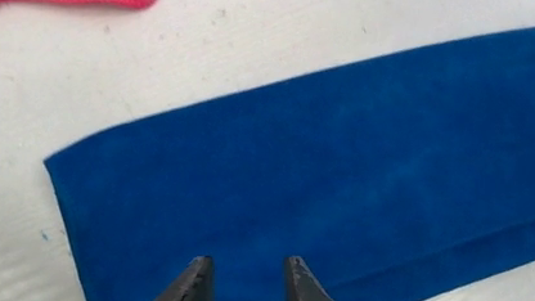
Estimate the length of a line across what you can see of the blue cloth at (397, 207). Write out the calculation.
True size ≈ 15.8 cm
Edges: (356, 64), (424, 297)
Apparent size = √((424 − 356)² + (297 − 64)²) = 243 px
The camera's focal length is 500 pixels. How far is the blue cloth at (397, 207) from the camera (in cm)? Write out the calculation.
Distance from the camera = focal length × true size ÷ apparent size = 500 × 15.8 ÷ 243 = 32.5 cm
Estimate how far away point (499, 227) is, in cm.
33.1
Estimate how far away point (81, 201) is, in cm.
29.6
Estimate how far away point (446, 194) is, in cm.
32.9
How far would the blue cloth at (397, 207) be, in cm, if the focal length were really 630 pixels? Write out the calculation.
Distance from the camera = focal length × true size ÷ apparent size = 630 × 15.8 ÷ 243 = 41.0 cm
